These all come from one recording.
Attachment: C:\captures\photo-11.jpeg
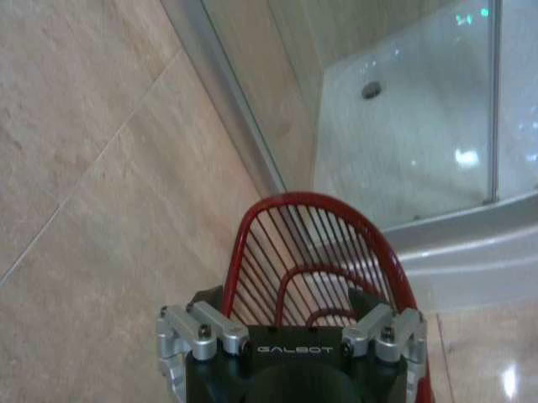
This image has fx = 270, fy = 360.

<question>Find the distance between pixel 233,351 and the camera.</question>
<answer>around 11.7 cm</answer>
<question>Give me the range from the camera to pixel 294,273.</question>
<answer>around 45.2 cm</answer>
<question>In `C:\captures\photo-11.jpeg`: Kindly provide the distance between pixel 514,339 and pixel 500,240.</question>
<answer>around 16.8 cm</answer>
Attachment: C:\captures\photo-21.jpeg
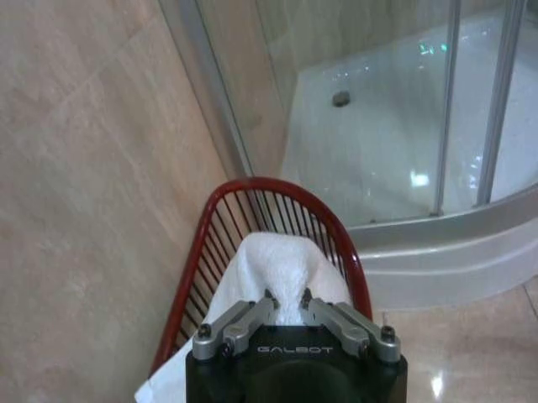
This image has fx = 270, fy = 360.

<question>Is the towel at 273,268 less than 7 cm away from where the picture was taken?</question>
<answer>no</answer>
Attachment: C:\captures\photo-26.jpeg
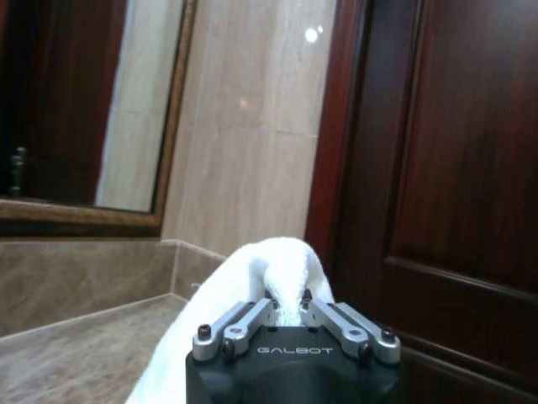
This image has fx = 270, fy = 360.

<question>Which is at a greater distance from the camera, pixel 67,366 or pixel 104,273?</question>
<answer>pixel 104,273</answer>
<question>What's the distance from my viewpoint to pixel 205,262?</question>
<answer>around 75.3 cm</answer>
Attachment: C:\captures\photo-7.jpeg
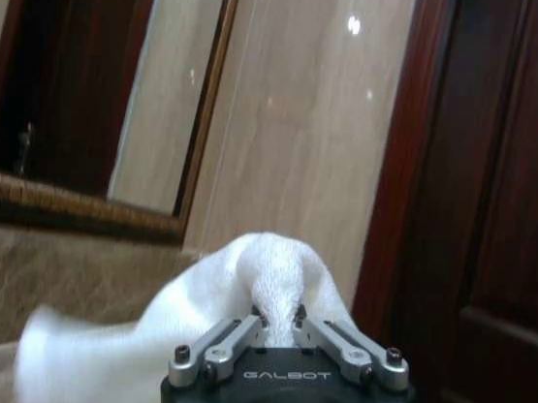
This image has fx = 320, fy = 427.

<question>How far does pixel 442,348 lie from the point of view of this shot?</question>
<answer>around 64.4 cm</answer>
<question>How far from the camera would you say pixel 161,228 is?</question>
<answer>around 61.7 cm</answer>
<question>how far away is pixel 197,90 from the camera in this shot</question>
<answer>around 71.7 cm</answer>
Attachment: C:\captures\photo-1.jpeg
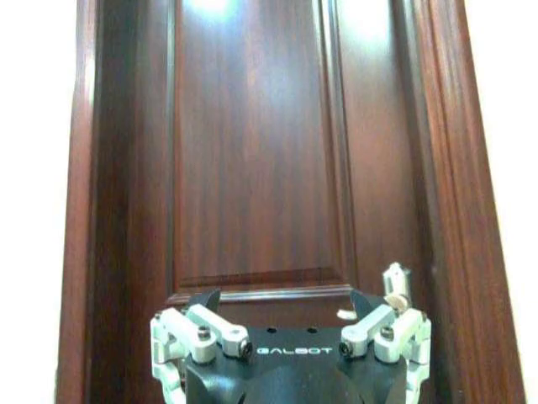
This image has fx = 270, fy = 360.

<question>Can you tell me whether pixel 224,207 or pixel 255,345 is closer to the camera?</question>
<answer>pixel 255,345</answer>
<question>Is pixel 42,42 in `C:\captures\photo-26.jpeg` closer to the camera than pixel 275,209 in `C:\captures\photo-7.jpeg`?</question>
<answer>no</answer>
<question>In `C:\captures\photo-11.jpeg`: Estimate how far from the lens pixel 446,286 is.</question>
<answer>around 52.3 cm</answer>
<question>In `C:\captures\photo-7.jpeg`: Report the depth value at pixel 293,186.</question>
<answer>around 71.3 cm</answer>
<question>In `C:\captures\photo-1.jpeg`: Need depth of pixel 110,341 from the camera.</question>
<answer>around 61.5 cm</answer>
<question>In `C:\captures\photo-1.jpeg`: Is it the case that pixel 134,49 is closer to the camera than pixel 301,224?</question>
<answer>no</answer>
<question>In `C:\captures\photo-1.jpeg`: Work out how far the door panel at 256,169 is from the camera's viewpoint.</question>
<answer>around 60.2 cm</answer>
